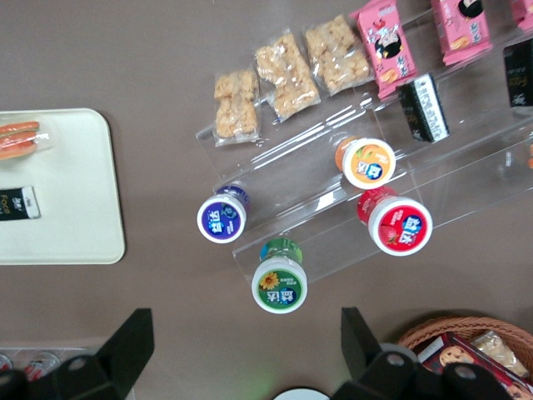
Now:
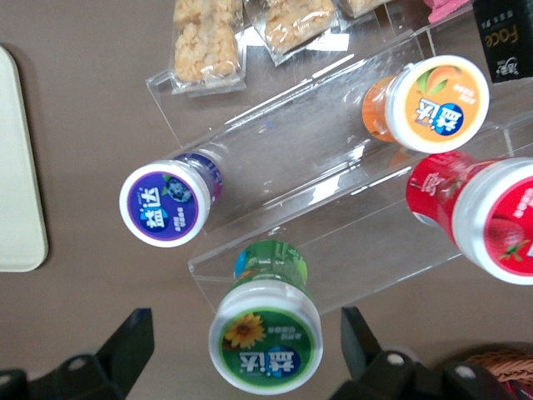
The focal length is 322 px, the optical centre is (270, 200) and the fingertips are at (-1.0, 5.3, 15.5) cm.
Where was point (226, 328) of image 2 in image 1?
[260, 280]
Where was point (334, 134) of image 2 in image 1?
[318, 172]
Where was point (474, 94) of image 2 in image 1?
[386, 158]
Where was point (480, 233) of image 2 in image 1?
[377, 232]
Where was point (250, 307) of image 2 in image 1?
[271, 269]
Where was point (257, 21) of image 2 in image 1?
[268, 96]
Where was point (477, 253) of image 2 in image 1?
[376, 241]
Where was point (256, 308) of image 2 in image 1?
[274, 269]
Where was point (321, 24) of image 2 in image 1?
[309, 101]
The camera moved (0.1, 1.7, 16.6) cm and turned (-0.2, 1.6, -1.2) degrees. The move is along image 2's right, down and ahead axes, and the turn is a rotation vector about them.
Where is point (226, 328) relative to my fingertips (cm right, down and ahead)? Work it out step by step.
In image 1: (260, 280)
Lens distortion: small
Without the rotation = (260, 280) rotated by (0.2, -1.6, 1.2) degrees = (249, 279)
Disparity in y = 279 - 328 = -49 px
Pixels from centre = 279 - 200 = 79 px
Depth = (focal length · move down - pixels from centre · move ahead) / disparity = (322 · 1.7 - 79 · 16.6) / (-49) = (547.4 - 1311.4) / (-49) = -764 / (-49) = 15.6 cm
Right of the camera = (x - centre x) · depth / focal length = (226 - 270) · 15.6 / 322 = -2.1 cm
Down from the camera = (y - centre y) · depth / focal length = (328 - 200) · 15.6 / 322 = 6.2 cm
Offset = (right, down, depth) - fingertips = (-2.1, 6.2, 15.6) - (-1.0, 5.3, 15.5) = (-1.1, 0.9, 0.1) cm
Between the fingers? yes
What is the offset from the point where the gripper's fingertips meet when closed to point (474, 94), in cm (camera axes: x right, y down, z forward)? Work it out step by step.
In image 1: (386, 158)
Lens distortion: small
Without the rotation = (386, 158) rotated by (0.2, -1.6, 1.2) degrees = (377, 160)
Disparity in x = 377 - 474 = -97 px
Pixels from centre = 377 - 270 = 107 px
Depth = (focal length · move right - pixels from centre · move ahead) / disparity = (322 · 0.1 - 107 · 16.6) / (-97) = (32.2 - 1776.2) / (-97) = -1744 / (-97) = 18.0 cm
Right of the camera ≈ 11.6 cm
Down from the camera ≈ -6.0 cm
Offset = (right, down, depth) - fingertips = (11.6, -6.0, 18.0) - (-1.0, 5.3, 15.5) = (12.6, -11.3, 2.5) cm
Between the fingers? no
